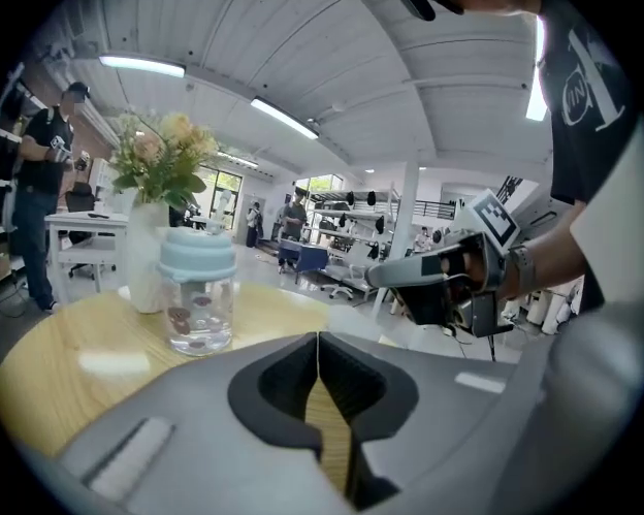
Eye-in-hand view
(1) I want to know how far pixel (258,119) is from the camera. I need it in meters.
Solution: Roughly 2.305 m
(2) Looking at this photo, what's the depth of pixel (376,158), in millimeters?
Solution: Roughly 3039 mm
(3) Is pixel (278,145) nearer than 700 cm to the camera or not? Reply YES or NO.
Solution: YES
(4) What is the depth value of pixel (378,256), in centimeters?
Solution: Roughly 249.0 cm
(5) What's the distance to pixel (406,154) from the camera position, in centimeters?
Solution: Roughly 260.8 cm
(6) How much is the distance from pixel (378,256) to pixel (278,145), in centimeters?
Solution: Roughly 358.1 cm
